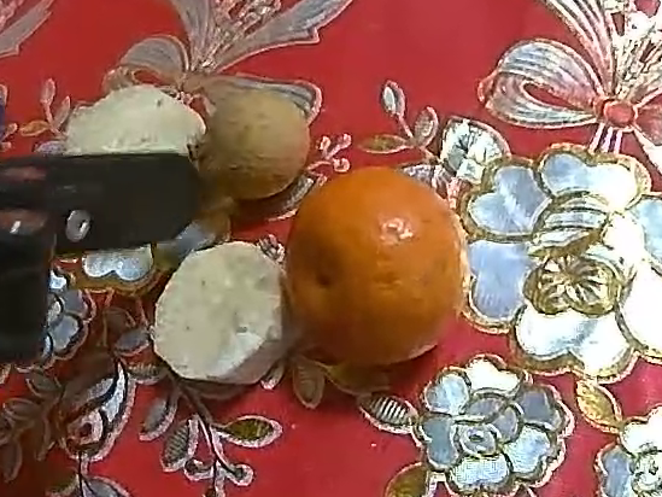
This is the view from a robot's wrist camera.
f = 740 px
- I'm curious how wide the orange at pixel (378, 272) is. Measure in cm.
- Around 3.2 centimetres across.
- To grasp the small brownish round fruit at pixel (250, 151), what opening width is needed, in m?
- The small brownish round fruit at pixel (250, 151): about 0.022 metres.
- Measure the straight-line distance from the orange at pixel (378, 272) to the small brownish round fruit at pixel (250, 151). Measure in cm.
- They're about 4.7 centimetres apart.
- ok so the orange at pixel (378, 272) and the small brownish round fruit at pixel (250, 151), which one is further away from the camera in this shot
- The more distant is the small brownish round fruit.
